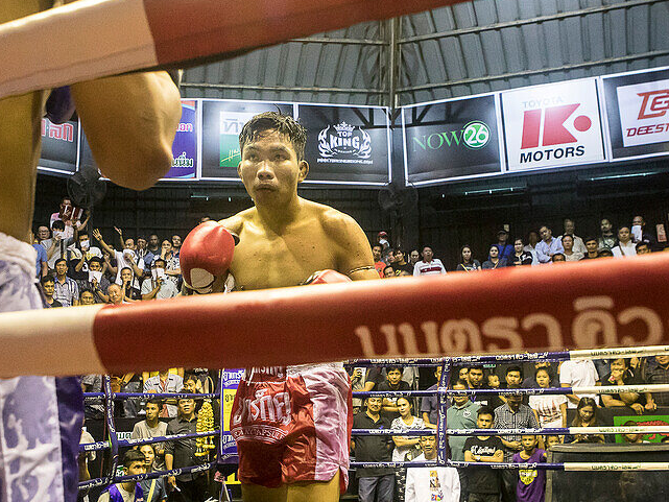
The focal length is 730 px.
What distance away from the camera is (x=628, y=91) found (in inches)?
471

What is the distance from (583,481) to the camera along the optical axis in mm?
5046

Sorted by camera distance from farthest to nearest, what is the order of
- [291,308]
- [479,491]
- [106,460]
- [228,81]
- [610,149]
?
1. [228,81]
2. [610,149]
3. [479,491]
4. [106,460]
5. [291,308]

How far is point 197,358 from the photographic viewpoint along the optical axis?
0.66 m

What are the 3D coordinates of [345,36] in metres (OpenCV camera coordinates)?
(0.21, -4.21, 14.22)

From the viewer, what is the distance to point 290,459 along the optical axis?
2.02m

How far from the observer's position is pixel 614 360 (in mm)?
5944

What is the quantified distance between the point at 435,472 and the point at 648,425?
4.97 feet

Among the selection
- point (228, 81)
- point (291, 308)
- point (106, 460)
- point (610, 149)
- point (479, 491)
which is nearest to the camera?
point (291, 308)

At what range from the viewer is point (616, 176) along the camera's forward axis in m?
12.9

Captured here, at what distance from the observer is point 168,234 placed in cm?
1414

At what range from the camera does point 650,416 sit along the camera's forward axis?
544 cm

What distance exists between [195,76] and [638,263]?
569 inches

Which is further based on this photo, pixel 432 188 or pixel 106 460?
pixel 432 188

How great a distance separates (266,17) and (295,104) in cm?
1242

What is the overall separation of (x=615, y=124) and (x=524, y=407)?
7692 millimetres

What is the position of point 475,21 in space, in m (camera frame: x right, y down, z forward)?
(2.66, -4.37, 14.00)

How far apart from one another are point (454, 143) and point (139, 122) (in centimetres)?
1242

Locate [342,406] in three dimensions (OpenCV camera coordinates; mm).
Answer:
(22, 467, 2199)

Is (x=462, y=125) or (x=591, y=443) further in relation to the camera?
(x=462, y=125)

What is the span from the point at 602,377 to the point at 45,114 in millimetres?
6684

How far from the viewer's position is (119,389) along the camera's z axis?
6.05 m
